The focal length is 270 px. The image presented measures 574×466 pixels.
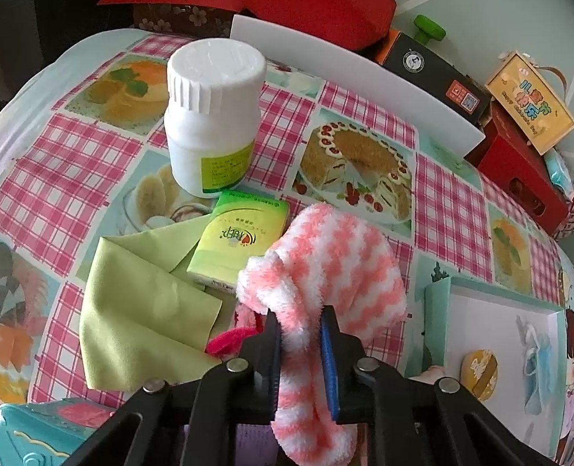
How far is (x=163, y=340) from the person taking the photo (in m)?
0.128

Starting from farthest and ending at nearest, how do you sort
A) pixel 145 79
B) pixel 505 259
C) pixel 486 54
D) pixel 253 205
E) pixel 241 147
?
1. pixel 486 54
2. pixel 505 259
3. pixel 145 79
4. pixel 253 205
5. pixel 241 147

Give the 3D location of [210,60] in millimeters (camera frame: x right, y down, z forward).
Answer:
(-38, -85, 108)

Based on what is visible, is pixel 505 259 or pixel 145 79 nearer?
pixel 145 79

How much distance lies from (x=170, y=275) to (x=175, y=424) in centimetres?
9.9

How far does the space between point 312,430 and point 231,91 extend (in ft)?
0.509

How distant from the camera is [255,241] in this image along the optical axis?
0.160 metres

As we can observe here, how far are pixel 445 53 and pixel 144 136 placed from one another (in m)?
0.646

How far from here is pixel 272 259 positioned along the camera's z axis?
120 mm

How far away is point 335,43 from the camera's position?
0.950 ft

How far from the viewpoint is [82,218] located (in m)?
0.155

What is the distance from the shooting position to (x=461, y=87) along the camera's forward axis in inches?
11.17

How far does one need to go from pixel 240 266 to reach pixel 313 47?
12.14 inches

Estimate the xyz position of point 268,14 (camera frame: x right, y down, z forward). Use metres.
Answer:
(-0.029, -0.300, 0.279)

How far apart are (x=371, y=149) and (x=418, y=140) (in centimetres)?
8.4

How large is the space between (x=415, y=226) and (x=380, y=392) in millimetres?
198

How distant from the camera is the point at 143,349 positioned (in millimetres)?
119

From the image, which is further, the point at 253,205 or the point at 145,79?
the point at 145,79

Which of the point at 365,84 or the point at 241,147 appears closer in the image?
the point at 241,147

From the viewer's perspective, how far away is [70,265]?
141 millimetres

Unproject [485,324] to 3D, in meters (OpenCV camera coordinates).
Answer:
(0.196, 0.088, 0.203)

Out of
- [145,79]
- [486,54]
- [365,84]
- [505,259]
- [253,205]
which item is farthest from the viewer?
[486,54]

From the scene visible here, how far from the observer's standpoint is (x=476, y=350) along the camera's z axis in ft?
0.561
